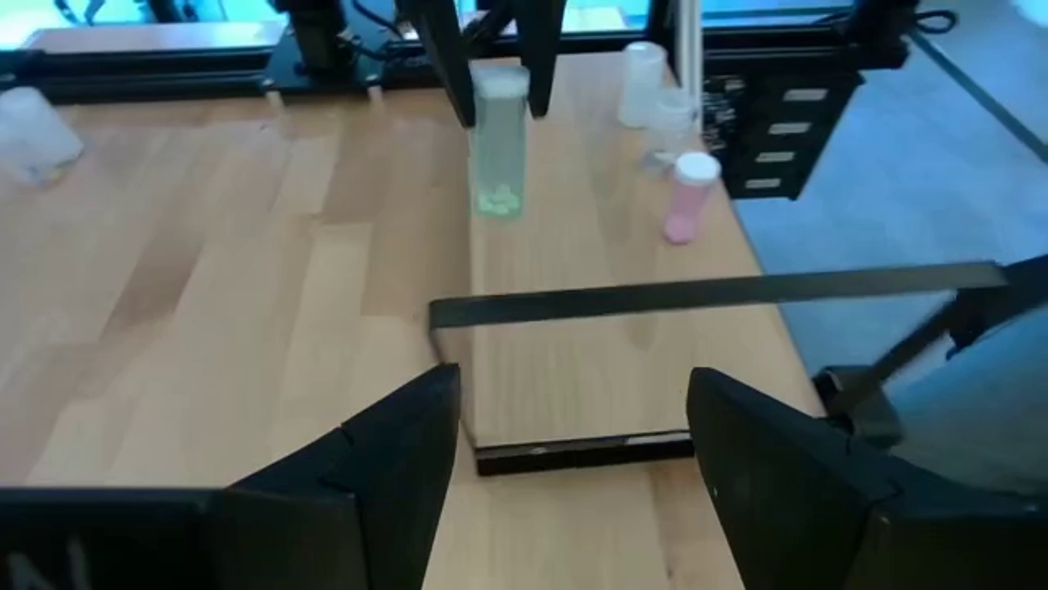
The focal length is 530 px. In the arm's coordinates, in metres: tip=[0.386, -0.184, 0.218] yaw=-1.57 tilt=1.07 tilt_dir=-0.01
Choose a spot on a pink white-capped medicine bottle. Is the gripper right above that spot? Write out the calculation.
Pink white-capped medicine bottle: pixel (696, 166)
Spot straight below the gripper: below the image
Error right in the image ≈ 0.097 m
Error up in the image ≈ 0.228 m
Image right, in the arm's axes = (cos(yaw), sin(yaw)) = (cos(-1.57), sin(-1.57)) = (0.001, -1.000)
Image up, in the arm's axes = (-sin(yaw), cos(yaw)) = (1.000, 0.001)
Move = error right * image right + error up * image up = 0.097 * (0.001, -1.000) + 0.228 * (1.000, 0.001) = (0.228, -0.097) m
Goal = tip + move = (0.386, -0.184) + (0.228, -0.097) = (0.614, -0.281) m
Distance to move = sqrt(0.228^2 + (-0.097)^2) = 0.248 m
Lined up (within 0.02 m)? 0.248 >= 0.02, so no
